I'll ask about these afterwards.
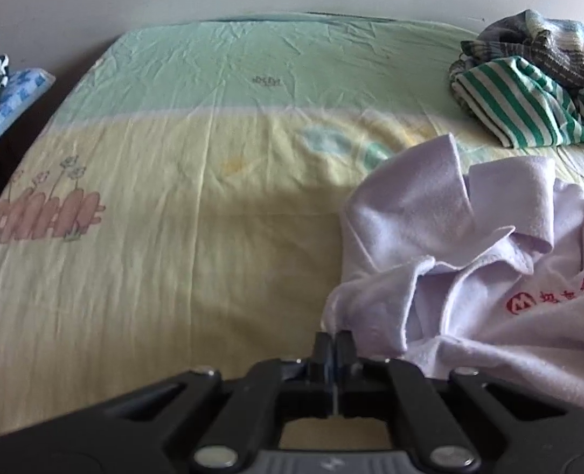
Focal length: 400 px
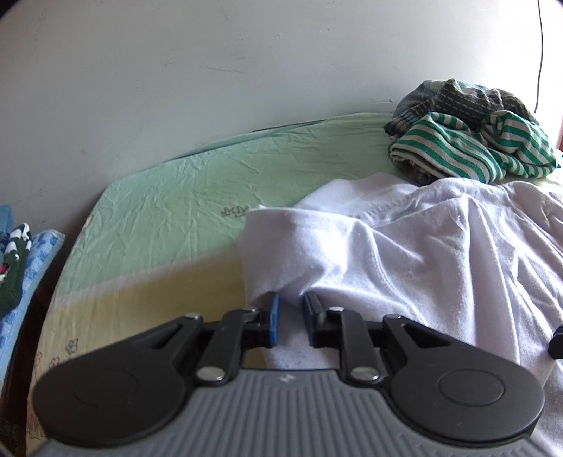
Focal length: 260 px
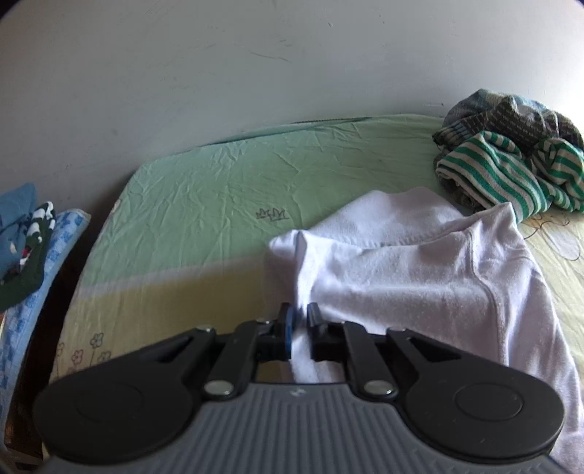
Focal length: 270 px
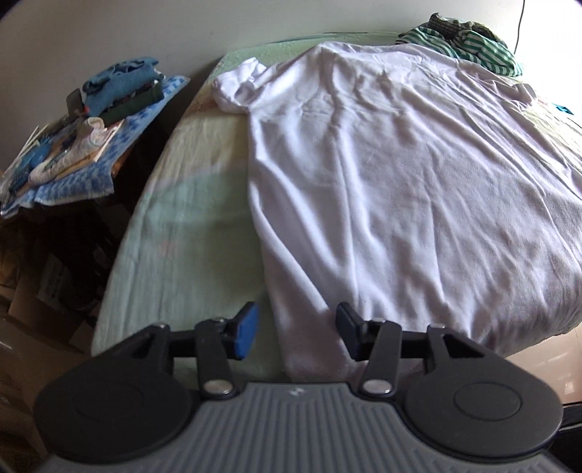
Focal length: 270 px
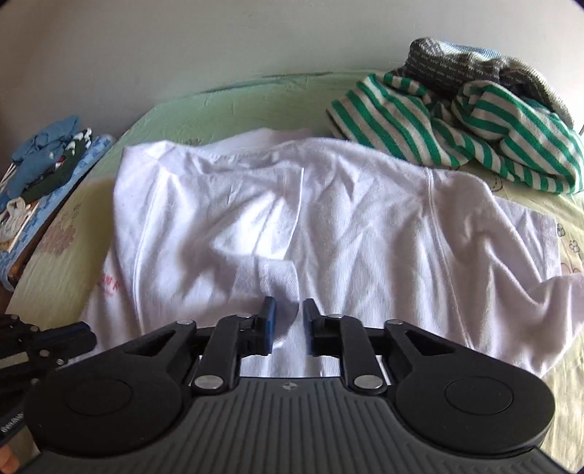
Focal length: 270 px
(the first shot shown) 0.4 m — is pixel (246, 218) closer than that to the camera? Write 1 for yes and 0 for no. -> 1
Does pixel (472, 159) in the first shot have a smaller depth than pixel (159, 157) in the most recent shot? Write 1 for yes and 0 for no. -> 0
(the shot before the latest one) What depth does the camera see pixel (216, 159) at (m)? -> 0.289
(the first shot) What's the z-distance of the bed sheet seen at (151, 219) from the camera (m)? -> 0.274
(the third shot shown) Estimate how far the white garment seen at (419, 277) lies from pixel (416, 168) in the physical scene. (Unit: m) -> 0.192
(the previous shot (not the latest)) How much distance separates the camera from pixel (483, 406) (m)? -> 0.045
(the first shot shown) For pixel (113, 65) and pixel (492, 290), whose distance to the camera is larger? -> pixel (113, 65)
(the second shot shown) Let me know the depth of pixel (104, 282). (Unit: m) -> 0.210
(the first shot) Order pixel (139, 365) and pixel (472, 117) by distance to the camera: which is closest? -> pixel (139, 365)
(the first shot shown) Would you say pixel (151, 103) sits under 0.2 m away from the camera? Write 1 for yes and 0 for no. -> 0
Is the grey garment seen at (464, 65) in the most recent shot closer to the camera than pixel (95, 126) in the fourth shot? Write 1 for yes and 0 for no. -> 1
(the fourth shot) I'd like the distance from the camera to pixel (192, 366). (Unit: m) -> 0.159
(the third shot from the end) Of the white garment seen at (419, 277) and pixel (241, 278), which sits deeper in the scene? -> pixel (241, 278)
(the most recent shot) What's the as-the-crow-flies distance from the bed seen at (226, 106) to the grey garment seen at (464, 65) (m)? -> 0.372
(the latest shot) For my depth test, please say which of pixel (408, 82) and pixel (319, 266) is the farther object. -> pixel (408, 82)
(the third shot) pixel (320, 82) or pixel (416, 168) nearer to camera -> pixel (416, 168)
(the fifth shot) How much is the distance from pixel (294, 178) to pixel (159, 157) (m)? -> 0.154
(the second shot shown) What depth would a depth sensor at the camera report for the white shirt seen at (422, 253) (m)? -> 0.175
